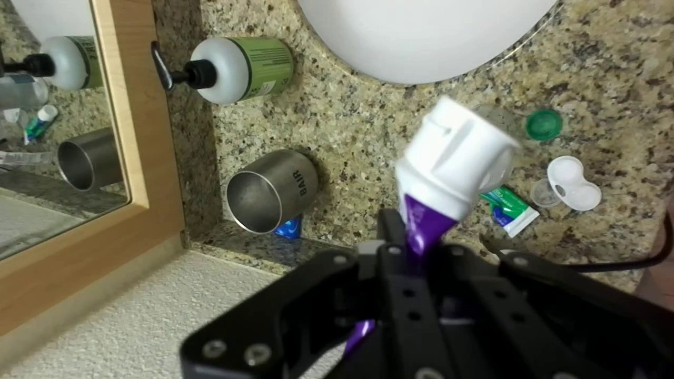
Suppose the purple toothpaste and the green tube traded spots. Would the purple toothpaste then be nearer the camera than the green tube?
no
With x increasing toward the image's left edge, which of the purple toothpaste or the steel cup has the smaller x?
the purple toothpaste
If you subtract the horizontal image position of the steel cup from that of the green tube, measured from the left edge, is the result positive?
yes
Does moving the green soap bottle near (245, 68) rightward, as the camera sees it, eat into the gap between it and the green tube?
yes
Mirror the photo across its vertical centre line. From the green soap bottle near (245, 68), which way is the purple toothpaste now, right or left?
left
